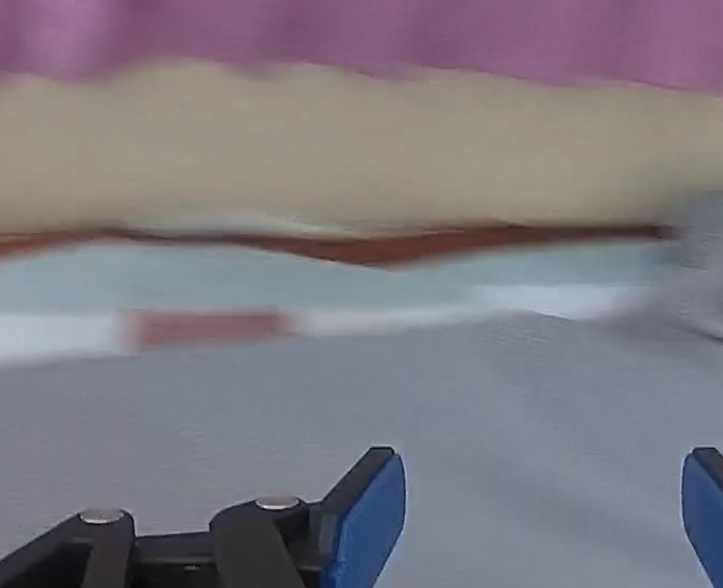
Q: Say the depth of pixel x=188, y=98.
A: The depth is 315mm.
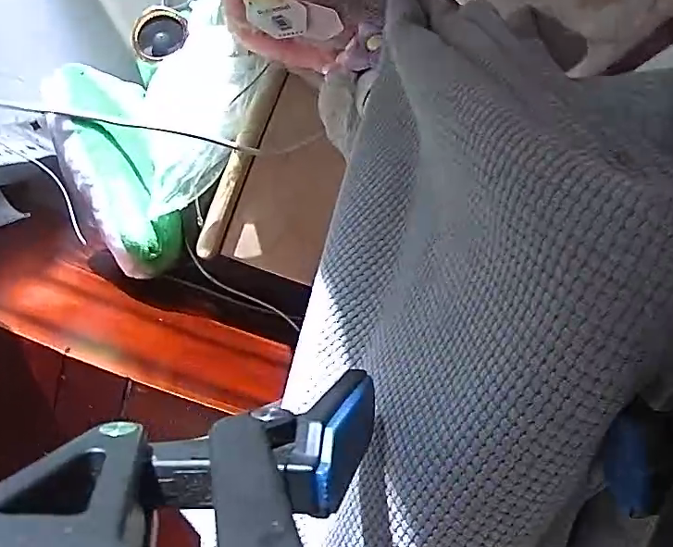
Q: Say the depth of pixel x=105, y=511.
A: The depth is 74mm.
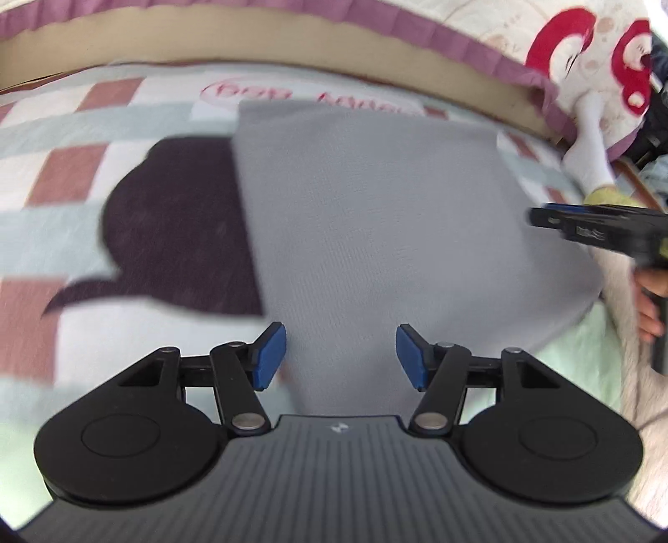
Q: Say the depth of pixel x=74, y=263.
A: The depth is 147mm.
